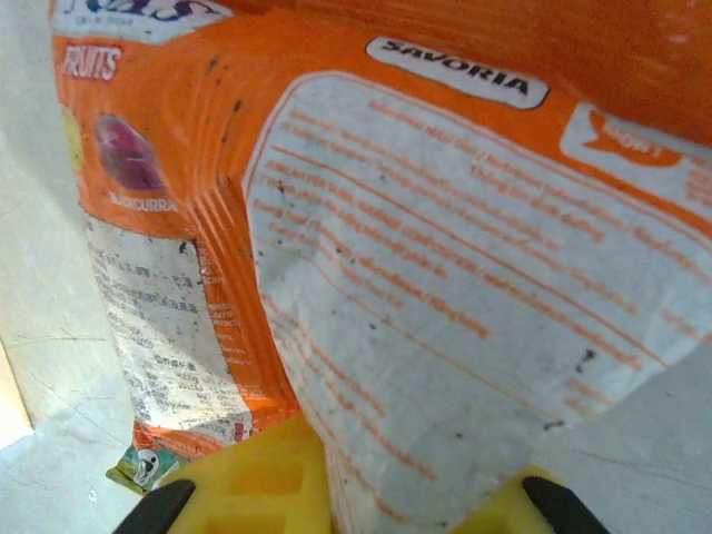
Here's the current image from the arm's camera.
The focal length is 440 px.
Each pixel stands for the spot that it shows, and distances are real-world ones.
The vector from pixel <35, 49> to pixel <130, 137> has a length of 8.9 cm.
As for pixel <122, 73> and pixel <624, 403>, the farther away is pixel <624, 403>.
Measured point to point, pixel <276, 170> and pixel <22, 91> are 12.7 cm apart.
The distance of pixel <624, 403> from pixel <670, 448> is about 1.4 cm.
